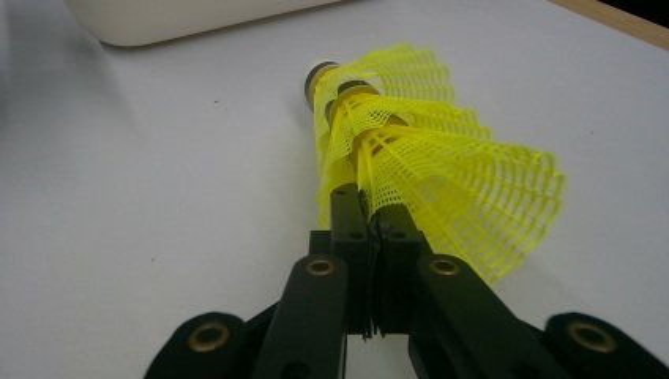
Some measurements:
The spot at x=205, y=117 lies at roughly nineteen centimetres from the camera.
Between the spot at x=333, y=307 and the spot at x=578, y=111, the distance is twenty-one centimetres.
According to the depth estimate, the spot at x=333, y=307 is six centimetres from the camera.
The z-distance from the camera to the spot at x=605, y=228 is fifteen centimetres.
